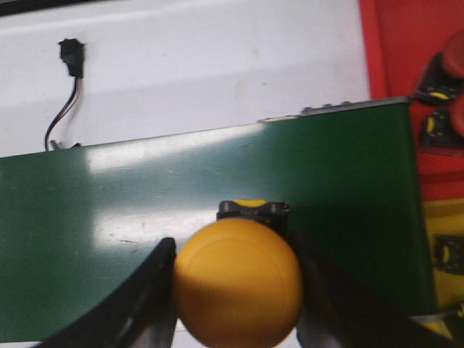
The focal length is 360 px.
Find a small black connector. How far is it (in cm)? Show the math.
Pixel: (71, 54)
Edge pixels: (71, 39), (71, 75)
Apparent span = 75 - 39 = 36 px
Actual span ≈ 3.7 cm
Distance from the camera = focal length * actual span / apparent span = 360 * 3.7 / 36 = 37.0 cm
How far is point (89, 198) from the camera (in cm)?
28.4
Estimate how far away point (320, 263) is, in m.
0.09
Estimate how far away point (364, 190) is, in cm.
25.4
